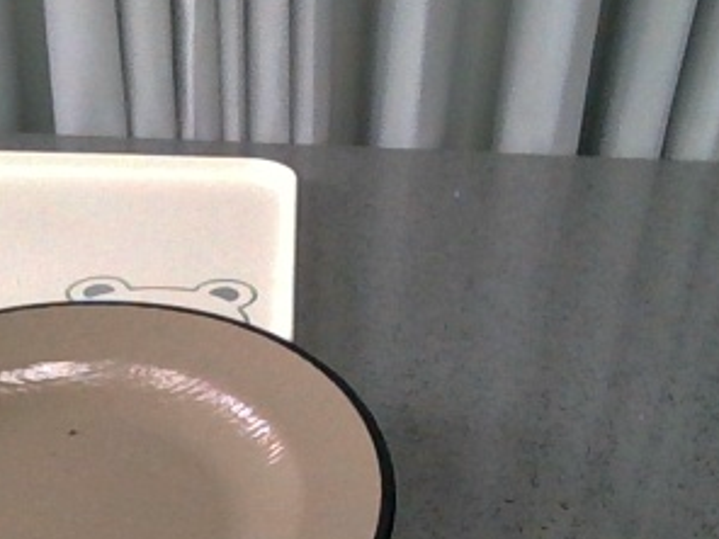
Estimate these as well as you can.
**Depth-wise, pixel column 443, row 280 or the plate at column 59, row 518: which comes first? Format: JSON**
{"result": "plate at column 59, row 518"}

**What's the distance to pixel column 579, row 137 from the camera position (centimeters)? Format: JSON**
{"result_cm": 75.2}

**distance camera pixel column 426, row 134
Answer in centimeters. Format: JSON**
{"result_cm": 72.2}

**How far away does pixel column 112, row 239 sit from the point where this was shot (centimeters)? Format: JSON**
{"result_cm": 55.4}

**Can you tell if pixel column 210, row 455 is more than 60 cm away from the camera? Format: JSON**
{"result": false}

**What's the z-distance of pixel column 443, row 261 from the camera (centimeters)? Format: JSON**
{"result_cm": 56.8}

